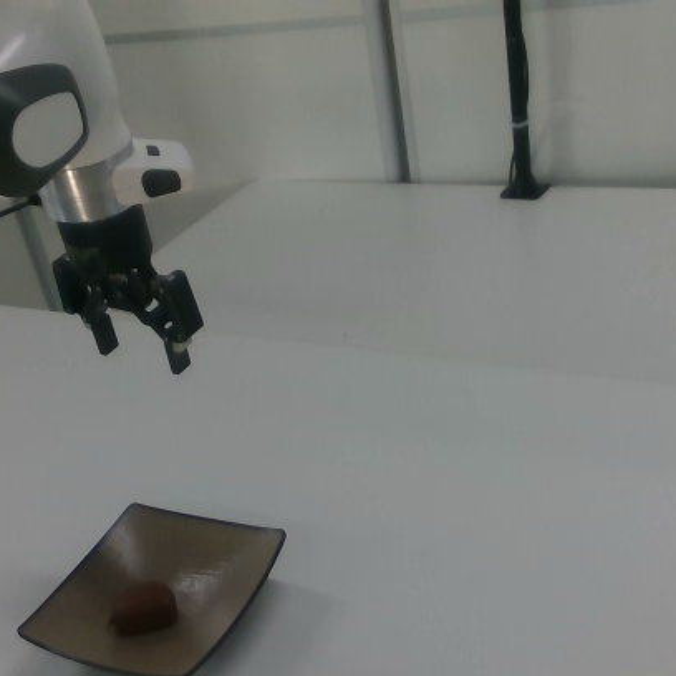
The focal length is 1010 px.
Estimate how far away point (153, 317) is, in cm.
90.6
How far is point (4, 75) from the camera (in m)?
0.715
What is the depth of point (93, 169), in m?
0.812
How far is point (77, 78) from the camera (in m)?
0.771
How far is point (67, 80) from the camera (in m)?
0.751
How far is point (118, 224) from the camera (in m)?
0.852
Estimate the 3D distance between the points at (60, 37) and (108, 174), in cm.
11.4
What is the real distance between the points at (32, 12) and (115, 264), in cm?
21.6
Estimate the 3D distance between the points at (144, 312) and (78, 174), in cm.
14.3
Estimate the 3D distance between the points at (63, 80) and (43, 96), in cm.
3.2
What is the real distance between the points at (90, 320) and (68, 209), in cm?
15.5
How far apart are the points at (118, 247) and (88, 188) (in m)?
0.062
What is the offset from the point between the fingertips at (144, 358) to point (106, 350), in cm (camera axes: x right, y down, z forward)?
-4.0, -0.9, 1.6
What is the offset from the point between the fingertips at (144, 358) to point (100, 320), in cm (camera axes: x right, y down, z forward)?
-4.3, -3.7, 0.0
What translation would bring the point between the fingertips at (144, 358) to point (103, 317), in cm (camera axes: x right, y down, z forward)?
-4.1, -4.0, 0.4
